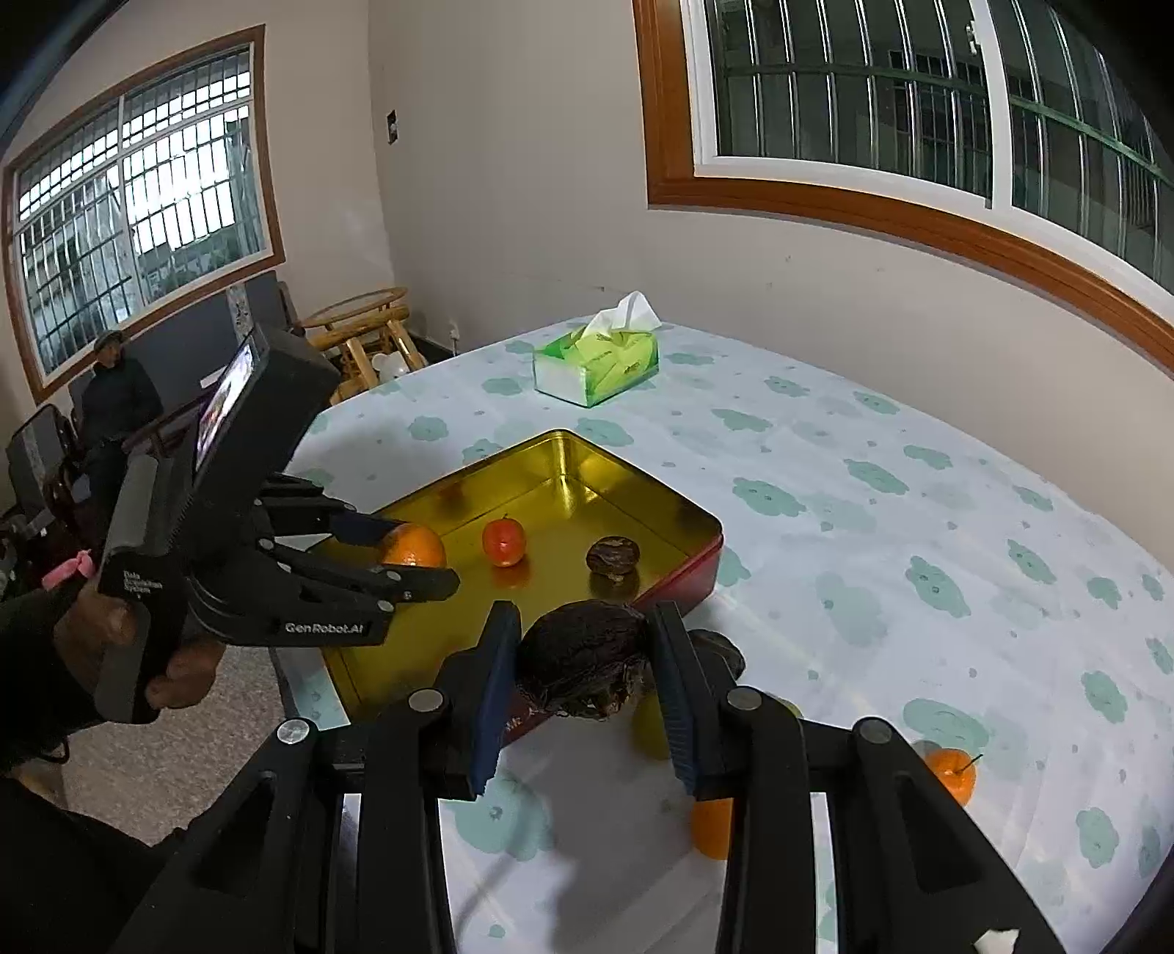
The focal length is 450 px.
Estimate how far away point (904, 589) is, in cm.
26.5
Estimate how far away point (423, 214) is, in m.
1.802
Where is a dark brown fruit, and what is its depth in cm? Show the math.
Position in the image: (613, 558)
Endpoints: (591, 547), (636, 565)
Span in the image = √((636 − 591)² + (565 − 547)²) = 48 px
Real span ≈ 3.1 cm
Distance from the camera = focal length × real span ÷ span in the image = 450 × 3.1 ÷ 48 = 29.1 cm
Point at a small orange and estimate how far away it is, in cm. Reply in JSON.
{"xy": [409, 544], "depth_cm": 22.7}
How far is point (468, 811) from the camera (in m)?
0.182
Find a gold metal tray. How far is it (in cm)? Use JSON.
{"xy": [572, 494], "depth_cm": 37.7}
